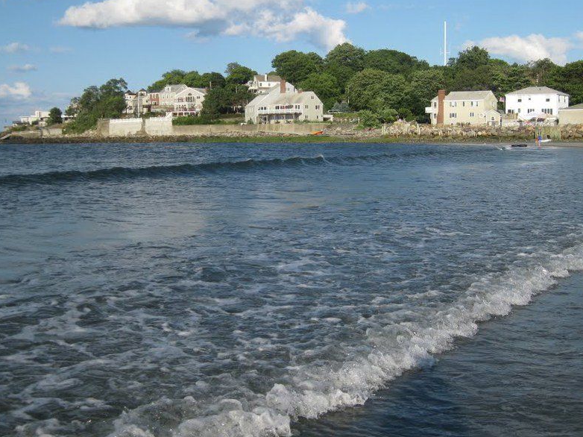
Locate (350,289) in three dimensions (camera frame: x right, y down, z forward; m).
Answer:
(0.82, 1.00, 8.16)

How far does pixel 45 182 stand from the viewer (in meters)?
26.6

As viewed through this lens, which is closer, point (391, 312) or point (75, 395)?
point (75, 395)

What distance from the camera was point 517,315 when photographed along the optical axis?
713cm

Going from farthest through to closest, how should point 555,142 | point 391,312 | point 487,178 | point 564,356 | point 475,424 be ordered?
point 555,142 > point 487,178 > point 391,312 > point 564,356 > point 475,424

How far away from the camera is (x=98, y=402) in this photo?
4704mm

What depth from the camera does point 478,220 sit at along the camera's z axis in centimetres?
1448

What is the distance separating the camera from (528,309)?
24.2 ft

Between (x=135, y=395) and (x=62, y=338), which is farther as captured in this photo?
(x=62, y=338)

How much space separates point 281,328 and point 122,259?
4496 mm

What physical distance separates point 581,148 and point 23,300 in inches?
2463

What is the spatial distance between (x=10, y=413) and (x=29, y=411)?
133mm

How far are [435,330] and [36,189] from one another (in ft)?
67.7

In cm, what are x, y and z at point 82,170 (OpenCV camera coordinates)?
(-1274, -294, 3606)

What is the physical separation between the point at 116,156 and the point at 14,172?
24201 mm

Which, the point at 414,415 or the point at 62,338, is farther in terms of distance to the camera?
the point at 62,338

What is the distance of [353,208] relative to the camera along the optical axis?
56.5 feet

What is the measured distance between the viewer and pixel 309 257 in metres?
10.2

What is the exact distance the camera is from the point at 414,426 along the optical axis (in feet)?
14.4

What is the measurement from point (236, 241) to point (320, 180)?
16305 millimetres

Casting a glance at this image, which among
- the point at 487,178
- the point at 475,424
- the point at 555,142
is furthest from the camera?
the point at 555,142

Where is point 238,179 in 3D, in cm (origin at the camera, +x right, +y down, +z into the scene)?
(-259, -191, 2859)

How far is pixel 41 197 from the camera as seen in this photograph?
2044 cm
